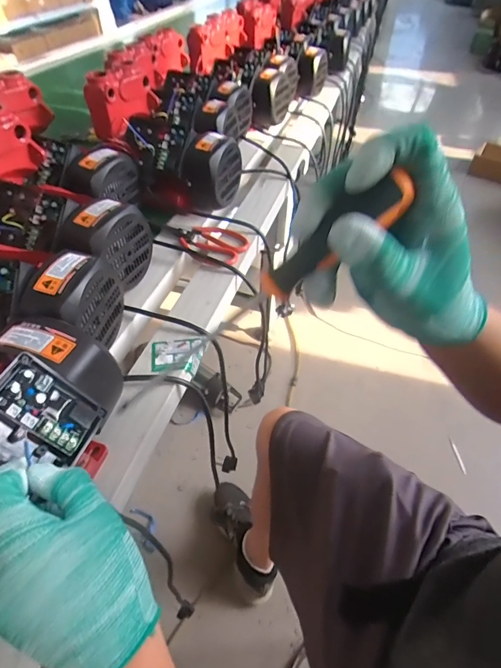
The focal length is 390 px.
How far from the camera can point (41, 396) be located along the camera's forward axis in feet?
1.019

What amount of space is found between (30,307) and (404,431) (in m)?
1.134

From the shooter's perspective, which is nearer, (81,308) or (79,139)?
(81,308)

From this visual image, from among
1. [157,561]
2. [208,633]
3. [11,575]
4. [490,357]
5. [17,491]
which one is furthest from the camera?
[157,561]

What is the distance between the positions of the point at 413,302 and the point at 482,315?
0.262 ft

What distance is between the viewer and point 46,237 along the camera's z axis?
49.6 centimetres

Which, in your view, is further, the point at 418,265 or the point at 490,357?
the point at 490,357

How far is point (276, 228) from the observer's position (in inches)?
45.03

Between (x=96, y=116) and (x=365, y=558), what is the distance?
776 mm

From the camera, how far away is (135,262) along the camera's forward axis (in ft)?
1.820

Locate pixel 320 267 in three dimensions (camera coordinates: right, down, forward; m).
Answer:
(0.044, -0.042, 0.245)

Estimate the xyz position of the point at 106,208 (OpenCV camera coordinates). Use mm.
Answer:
(-184, -160, 502)

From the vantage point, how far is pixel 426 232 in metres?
0.227

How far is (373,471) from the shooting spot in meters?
0.548

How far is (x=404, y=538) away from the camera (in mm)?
471

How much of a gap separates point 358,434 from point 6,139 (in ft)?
3.855

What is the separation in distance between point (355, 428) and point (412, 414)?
18.4 cm

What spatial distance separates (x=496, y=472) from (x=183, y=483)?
2.910ft

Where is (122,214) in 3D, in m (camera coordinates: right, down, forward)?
(-0.167, -0.155, 0.511)

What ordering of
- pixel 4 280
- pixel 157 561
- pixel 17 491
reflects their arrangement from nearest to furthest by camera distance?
pixel 17 491 → pixel 4 280 → pixel 157 561

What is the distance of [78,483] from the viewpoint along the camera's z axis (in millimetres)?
261

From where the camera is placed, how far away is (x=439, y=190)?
220 mm

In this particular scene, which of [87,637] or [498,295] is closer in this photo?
[87,637]
